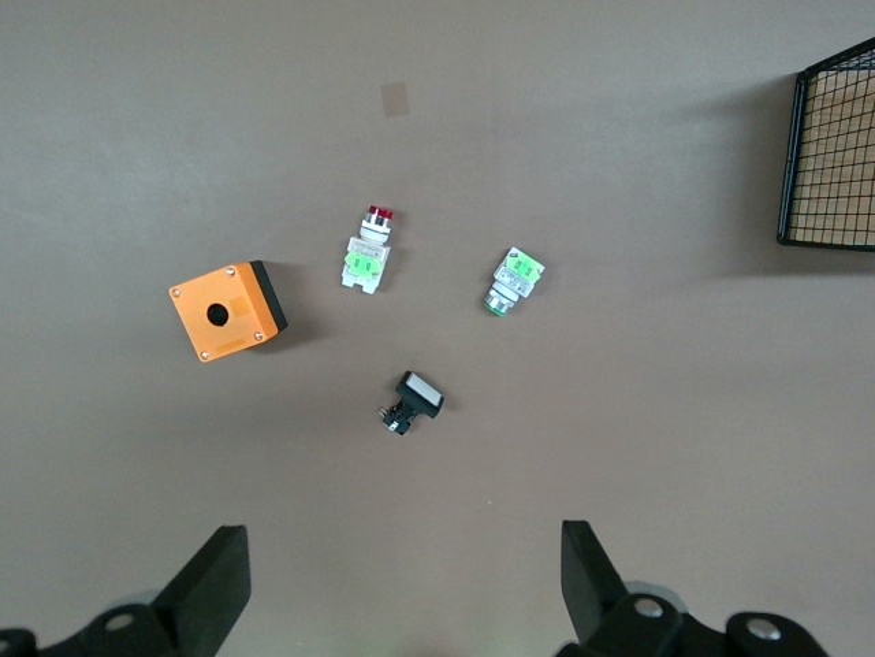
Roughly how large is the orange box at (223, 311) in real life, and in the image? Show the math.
Real size ≈ 8.9 cm
Edges: (184, 326), (274, 293)
Size in pixels = √((274 - 184)² + (326 - 293)²) = 96 px
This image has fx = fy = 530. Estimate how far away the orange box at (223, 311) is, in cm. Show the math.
Distance from the camera = focal length · real size / size in pixels = 530 · 8.9 / 96 = 49.1 cm
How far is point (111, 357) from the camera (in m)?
0.577
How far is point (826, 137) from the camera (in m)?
0.482
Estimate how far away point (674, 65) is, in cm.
48.6
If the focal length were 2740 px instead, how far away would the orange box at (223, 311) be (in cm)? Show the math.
Distance from the camera = focal length · real size / size in pixels = 2740 · 8.9 / 96 = 254.0 cm
